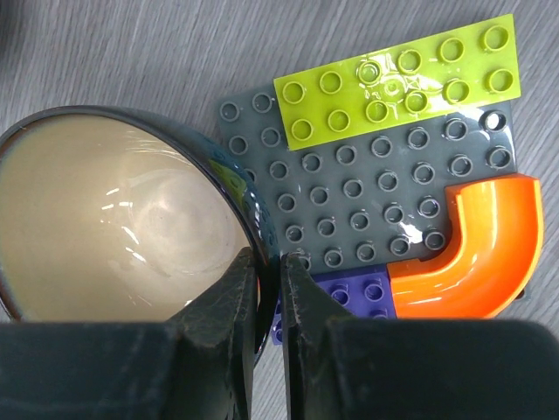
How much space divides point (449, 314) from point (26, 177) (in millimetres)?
187

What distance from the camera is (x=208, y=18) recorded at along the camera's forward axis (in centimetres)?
17.9

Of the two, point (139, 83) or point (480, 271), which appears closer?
point (480, 271)

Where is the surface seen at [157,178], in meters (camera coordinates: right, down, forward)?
(-0.056, -0.015, 0.174)

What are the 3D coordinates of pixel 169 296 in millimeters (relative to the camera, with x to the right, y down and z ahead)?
(-55, 43, 189)

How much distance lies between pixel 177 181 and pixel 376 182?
0.299 feet

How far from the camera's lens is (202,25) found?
0.592 feet

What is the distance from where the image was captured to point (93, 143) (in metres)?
0.145

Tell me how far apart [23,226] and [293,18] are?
14.7 cm

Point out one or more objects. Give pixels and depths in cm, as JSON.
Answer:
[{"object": "dark bowl", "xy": [111, 227], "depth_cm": 17.7}]

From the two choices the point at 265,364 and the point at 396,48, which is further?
the point at 265,364

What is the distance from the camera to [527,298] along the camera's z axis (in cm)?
18.8

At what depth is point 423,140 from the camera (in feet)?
0.537

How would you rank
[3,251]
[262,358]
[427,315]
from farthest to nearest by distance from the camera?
[262,358], [427,315], [3,251]

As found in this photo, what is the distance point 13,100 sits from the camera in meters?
0.204

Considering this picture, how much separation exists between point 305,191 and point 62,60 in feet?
0.470

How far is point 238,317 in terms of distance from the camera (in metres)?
0.083

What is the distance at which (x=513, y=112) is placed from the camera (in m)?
0.167
